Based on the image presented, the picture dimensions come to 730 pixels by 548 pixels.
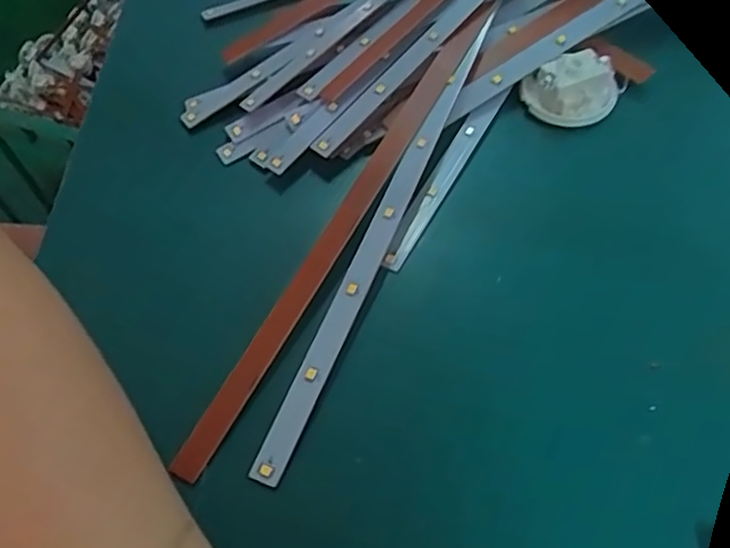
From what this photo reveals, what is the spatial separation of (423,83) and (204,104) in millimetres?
93

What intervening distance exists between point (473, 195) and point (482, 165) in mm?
13

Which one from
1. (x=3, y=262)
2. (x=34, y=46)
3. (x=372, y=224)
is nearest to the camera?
(x=3, y=262)

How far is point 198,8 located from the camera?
0.343 metres

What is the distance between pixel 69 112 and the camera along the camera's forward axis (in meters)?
1.061

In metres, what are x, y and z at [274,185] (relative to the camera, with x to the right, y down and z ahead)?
(-0.036, -0.035, 0.286)

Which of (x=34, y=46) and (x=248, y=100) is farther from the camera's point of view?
(x=34, y=46)

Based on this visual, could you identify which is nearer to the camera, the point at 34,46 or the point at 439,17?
the point at 439,17

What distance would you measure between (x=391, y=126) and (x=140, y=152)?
106mm

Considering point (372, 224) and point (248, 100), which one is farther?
point (248, 100)

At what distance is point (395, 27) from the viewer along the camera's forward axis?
0.303 meters

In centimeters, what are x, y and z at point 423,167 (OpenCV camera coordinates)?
(2.3, -4.1, 27.8)

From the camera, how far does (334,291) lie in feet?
0.818

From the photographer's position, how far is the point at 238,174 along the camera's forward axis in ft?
0.964

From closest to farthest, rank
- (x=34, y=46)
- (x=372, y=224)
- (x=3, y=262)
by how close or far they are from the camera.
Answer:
1. (x=3, y=262)
2. (x=372, y=224)
3. (x=34, y=46)

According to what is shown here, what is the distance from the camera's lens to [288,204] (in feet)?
0.942

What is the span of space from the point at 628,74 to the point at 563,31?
32 mm

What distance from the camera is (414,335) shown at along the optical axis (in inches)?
12.09

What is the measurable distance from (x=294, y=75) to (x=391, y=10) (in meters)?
0.053

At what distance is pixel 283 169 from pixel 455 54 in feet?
0.282

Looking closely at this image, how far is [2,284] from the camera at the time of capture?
21.6 centimetres

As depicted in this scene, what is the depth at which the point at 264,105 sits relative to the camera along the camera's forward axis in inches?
11.83

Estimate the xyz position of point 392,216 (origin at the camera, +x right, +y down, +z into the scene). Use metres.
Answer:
(0.010, -0.021, 0.260)
